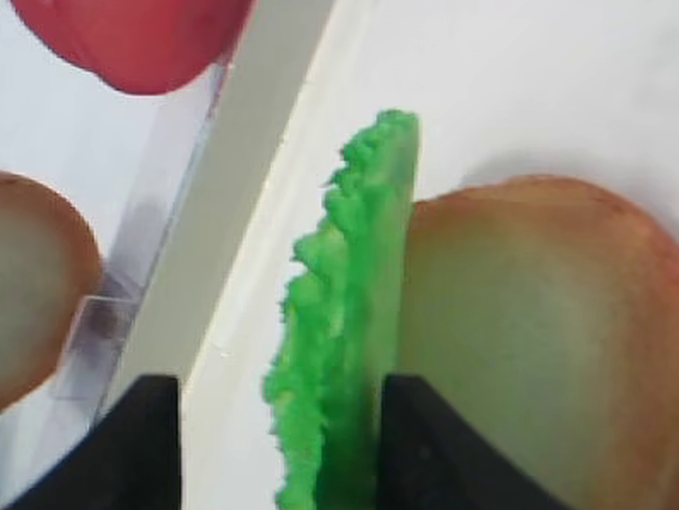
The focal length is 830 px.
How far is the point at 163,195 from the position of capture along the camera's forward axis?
316mm

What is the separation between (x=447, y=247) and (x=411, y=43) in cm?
7.0

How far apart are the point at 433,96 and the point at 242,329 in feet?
0.32

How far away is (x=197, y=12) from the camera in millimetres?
268

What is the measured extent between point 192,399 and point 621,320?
161 millimetres

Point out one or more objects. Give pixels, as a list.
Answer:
- lettuce [342,389]

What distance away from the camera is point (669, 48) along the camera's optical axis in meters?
0.18

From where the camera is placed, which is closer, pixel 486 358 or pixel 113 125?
pixel 486 358

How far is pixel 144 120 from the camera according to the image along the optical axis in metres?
0.34

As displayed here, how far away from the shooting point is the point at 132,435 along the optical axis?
9.6 centimetres

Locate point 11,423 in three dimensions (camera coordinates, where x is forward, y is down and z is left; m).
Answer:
(0.379, 0.078, 0.152)

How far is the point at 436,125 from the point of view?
0.737 feet

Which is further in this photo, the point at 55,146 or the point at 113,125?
the point at 55,146

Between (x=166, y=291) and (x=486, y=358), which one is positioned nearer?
(x=486, y=358)

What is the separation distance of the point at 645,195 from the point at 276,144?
12.3 centimetres

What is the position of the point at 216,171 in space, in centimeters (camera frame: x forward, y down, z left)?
(26.4, -2.6, 3.9)

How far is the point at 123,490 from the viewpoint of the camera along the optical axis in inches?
3.37

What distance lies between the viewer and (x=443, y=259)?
0.644 feet
